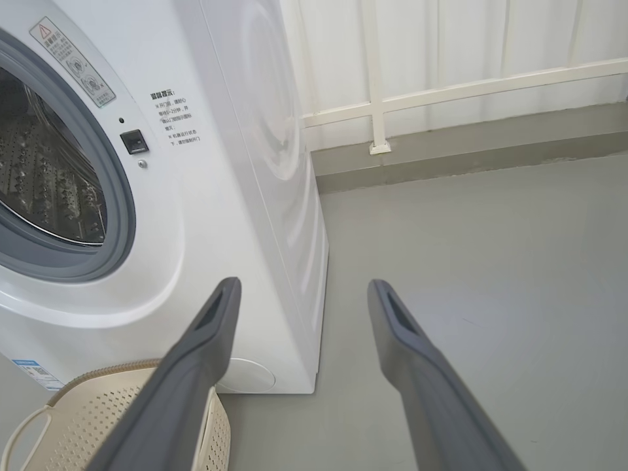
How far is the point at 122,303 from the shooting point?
1.429 ft

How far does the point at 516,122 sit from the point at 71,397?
1376 millimetres

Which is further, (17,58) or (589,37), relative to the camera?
(589,37)

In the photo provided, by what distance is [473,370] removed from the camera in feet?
1.673

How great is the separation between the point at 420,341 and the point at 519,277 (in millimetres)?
681

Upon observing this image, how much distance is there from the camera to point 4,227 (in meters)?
0.428

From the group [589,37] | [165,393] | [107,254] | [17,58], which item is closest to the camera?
[165,393]

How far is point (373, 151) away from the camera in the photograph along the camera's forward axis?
1.089 m

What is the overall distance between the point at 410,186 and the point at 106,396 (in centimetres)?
92.4

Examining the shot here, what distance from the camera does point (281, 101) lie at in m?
0.470

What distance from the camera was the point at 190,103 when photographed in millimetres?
257

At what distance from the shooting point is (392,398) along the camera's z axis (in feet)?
1.640

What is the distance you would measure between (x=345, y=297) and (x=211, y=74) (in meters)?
0.525

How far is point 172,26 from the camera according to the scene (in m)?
0.228

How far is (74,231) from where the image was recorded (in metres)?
0.490

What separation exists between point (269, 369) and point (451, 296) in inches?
15.00

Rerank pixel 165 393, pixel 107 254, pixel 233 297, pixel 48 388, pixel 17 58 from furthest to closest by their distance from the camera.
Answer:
pixel 48 388 → pixel 107 254 → pixel 17 58 → pixel 233 297 → pixel 165 393

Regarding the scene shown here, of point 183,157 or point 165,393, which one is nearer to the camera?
point 165,393

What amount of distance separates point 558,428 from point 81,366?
719 millimetres

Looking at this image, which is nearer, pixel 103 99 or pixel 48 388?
pixel 103 99

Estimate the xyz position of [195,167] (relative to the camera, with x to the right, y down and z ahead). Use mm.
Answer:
(-107, -61, 288)

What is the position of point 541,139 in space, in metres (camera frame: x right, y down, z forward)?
(0.659, -0.277, 0.956)

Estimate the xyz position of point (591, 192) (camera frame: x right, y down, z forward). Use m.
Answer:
(0.687, -0.106, 0.820)
